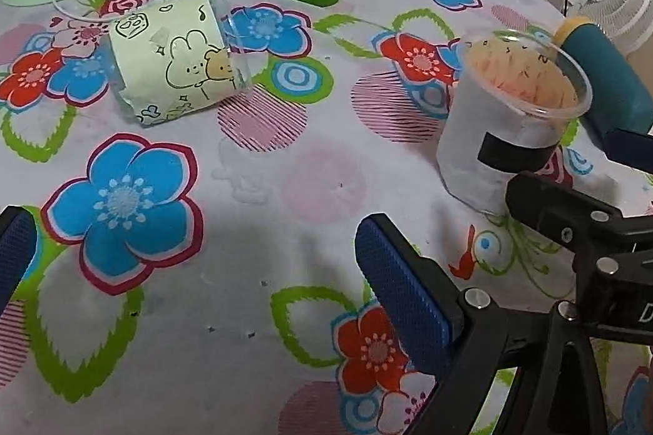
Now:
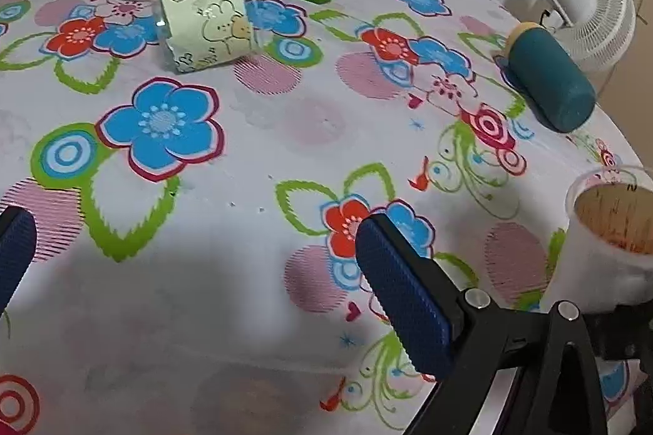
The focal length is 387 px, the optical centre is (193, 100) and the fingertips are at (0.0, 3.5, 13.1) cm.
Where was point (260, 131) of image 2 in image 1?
[251, 210]
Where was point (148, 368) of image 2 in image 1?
out of view
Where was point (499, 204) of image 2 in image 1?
[555, 278]
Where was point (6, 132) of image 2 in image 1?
out of view
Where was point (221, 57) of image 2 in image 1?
[198, 104]
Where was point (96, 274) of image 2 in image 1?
[46, 413]
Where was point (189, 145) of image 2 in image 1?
[156, 238]
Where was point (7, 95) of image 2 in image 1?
out of view
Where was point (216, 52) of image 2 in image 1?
[189, 99]
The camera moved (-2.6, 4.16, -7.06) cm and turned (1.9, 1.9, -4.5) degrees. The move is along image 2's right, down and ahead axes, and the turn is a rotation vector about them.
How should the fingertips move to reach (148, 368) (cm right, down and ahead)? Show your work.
In image 1: out of view, so can't triangulate
Estimated depth ≈ 13.9 cm
Right of the camera ≈ -2.0 cm
Down from the camera ≈ 11.8 cm
From the fingertips = (right, down, depth) − fingertips = (-2.0, 11.8, 13.9) − (0.0, 3.5, 13.1) = (-2.0, 8.3, 0.8) cm
Between the fingers? no
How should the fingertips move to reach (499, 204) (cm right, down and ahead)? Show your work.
In image 1: (555, 278)
Lens distortion: too large to triangulate
Estimated depth ≈ 18.8 cm
Right of the camera ≈ 20.2 cm
Down from the camera ≈ 6.8 cm
From the fingertips = (right, down, depth) − fingertips = (20.2, 6.8, 18.8) − (0.0, 3.5, 13.1) = (20.2, 3.3, 5.7) cm
Between the fingers? no
